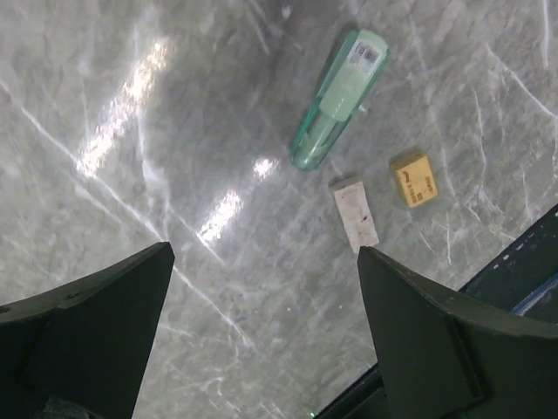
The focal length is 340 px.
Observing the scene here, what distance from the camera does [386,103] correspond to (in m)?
0.214

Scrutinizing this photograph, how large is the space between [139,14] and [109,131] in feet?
0.213

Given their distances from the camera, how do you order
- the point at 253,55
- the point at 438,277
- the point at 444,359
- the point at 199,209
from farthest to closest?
the point at 438,277 > the point at 199,209 > the point at 253,55 > the point at 444,359

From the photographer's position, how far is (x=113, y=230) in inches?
8.79

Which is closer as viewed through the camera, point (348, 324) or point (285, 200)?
point (285, 200)

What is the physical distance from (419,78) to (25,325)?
0.740ft

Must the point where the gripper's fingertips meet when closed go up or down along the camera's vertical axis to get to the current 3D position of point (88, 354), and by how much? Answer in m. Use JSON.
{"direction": "down", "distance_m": 0.018}

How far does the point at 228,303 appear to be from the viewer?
265 millimetres

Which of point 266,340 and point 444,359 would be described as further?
point 266,340

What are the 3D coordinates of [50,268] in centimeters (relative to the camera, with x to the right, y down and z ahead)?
(-15.4, 3.8, 22.8)

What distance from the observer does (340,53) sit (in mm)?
192

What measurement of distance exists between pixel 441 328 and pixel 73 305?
8.4 centimetres

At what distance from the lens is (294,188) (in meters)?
0.230

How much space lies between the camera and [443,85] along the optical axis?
8.44 inches

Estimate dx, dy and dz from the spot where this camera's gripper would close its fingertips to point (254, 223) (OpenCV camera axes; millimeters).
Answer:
(-10, -10, 88)

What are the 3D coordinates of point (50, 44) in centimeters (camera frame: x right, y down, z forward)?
(-11.7, -8.6, 17.3)

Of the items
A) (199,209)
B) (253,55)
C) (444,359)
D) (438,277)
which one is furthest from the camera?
(438,277)

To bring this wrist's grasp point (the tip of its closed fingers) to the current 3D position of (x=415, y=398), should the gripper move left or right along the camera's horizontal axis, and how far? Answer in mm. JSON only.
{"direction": "right", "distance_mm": 42}

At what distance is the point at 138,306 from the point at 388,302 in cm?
8.3

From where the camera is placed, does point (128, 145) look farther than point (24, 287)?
No

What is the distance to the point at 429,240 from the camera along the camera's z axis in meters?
0.268

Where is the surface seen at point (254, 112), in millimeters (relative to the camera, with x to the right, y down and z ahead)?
(-14, -59, 204)

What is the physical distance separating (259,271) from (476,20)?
21.3 centimetres

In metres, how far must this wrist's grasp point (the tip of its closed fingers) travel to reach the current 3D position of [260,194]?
0.084

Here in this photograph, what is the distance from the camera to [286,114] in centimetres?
20.8

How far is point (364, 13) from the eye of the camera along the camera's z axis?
7.46 inches
